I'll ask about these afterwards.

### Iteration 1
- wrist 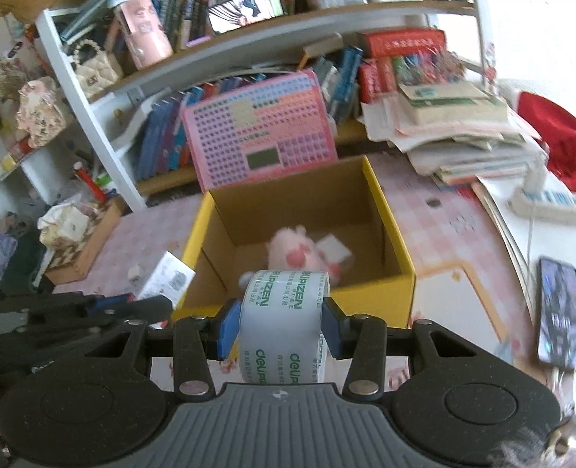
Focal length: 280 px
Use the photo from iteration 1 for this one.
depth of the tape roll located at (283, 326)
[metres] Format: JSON {"estimate_m": 0.127}

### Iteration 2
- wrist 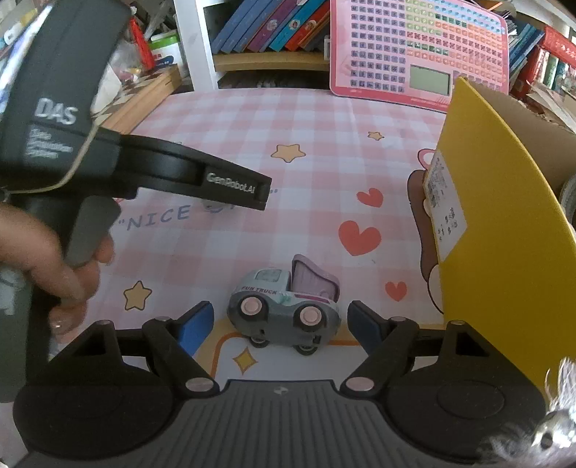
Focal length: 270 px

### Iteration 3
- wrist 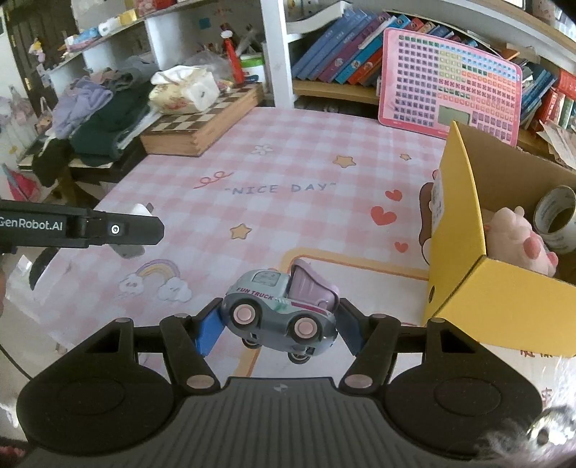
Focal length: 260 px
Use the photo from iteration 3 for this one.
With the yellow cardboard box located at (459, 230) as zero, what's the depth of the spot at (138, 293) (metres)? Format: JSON {"estimate_m": 0.095}
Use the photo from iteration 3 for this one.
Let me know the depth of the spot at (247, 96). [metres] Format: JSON {"estimate_m": 0.546}
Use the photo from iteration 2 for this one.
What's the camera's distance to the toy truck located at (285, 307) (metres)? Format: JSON {"estimate_m": 0.133}
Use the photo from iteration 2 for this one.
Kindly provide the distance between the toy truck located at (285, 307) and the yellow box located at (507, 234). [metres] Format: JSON {"estimate_m": 0.121}
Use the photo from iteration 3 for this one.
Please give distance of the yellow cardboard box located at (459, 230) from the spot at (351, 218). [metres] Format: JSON {"estimate_m": 0.151}
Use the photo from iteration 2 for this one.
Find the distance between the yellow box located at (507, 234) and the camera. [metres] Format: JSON {"estimate_m": 0.104}
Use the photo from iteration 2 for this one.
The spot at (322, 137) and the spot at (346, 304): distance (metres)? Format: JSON {"estimate_m": 0.201}
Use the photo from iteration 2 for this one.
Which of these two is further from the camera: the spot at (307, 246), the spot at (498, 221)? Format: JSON {"estimate": "spot at (307, 246)"}
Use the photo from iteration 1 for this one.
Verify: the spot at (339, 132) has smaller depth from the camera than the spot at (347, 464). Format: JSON {"estimate": false}
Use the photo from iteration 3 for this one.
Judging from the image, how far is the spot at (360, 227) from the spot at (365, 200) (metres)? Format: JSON {"estimate_m": 0.051}
